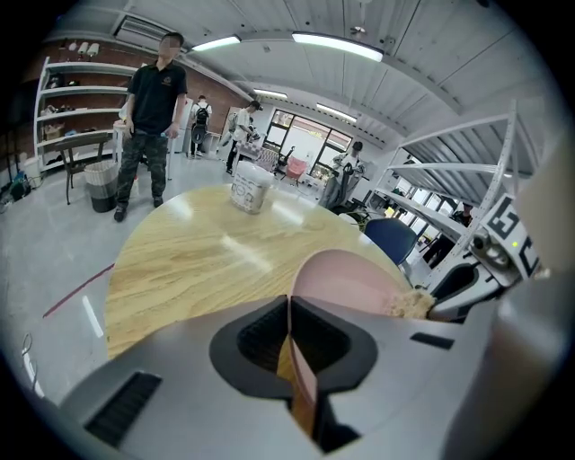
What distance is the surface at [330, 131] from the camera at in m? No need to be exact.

Approx. 4.1 m

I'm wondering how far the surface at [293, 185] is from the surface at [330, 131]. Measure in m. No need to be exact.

Approx. 2.4 m

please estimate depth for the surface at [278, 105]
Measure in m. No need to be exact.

Approx. 4.1 m

